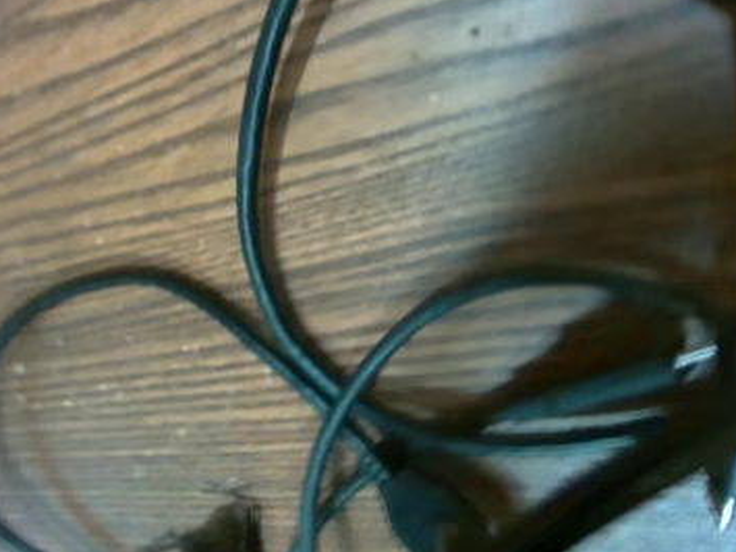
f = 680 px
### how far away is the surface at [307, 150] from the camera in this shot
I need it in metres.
approx. 0.140 metres

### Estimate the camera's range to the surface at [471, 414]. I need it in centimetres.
approx. 14.3 centimetres

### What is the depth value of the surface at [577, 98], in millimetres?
approx. 117 millimetres

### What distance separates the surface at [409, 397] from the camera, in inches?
approx. 5.8 inches

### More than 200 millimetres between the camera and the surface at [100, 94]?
no

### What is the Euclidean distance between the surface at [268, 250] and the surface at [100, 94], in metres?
approx. 0.055 metres

